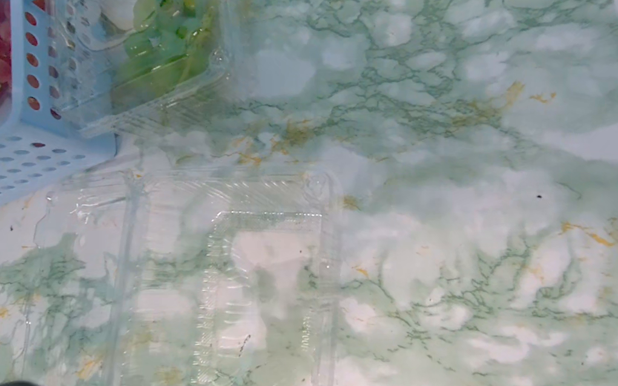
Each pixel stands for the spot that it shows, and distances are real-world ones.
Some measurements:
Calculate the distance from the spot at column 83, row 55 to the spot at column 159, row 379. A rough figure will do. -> 0.23m
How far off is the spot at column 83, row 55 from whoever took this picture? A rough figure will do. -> 0.32m
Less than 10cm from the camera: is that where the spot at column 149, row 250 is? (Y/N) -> N
